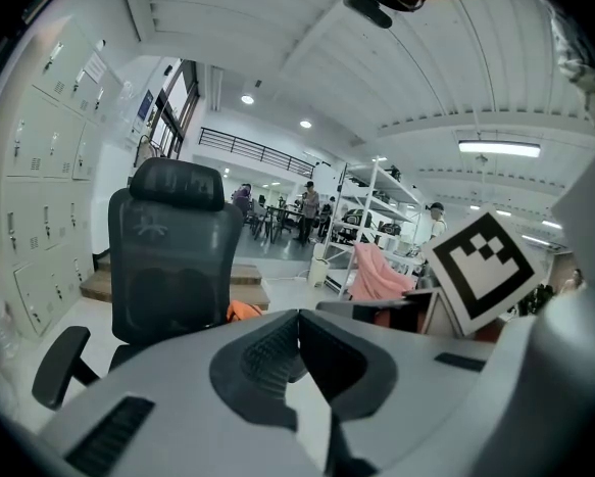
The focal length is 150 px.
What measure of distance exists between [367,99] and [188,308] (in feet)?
9.653

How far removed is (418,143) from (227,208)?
3477 mm

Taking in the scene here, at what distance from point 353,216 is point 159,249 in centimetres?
208.9

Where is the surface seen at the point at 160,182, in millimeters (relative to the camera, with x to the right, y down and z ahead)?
(-480, -195, 420)

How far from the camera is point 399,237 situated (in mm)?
2613

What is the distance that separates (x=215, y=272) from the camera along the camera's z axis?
553mm

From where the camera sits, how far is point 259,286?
168.1 cm

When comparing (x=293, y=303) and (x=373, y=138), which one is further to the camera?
(x=373, y=138)

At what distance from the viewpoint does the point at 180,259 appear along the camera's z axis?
1.573 ft

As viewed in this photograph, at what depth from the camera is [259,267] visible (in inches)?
79.79

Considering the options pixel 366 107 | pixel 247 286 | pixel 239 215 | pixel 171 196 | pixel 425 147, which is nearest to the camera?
pixel 171 196

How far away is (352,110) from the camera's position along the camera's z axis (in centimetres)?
196.5

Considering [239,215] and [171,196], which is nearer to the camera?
[171,196]

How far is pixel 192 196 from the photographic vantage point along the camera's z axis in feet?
1.633

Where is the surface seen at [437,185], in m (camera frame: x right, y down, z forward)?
(3.928, -1.481, 3.325)

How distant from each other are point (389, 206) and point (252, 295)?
217.0 cm

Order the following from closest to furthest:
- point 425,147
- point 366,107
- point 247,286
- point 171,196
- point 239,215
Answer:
point 171,196, point 239,215, point 247,286, point 366,107, point 425,147

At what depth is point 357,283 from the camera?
151.5 cm

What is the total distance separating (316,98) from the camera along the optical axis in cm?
173.2

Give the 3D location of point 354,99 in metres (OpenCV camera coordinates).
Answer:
(0.849, -2.067, 1.748)

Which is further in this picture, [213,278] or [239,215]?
[239,215]

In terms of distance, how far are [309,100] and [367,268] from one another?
7.581 ft

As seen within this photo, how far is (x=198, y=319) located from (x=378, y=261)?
1.905 m
